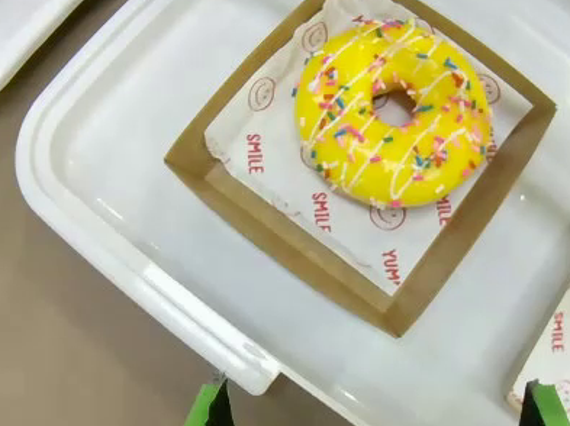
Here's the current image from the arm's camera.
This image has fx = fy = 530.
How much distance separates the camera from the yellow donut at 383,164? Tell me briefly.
Somewhere near 8.9 inches.
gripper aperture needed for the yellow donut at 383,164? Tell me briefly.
Just about 3.5 inches.
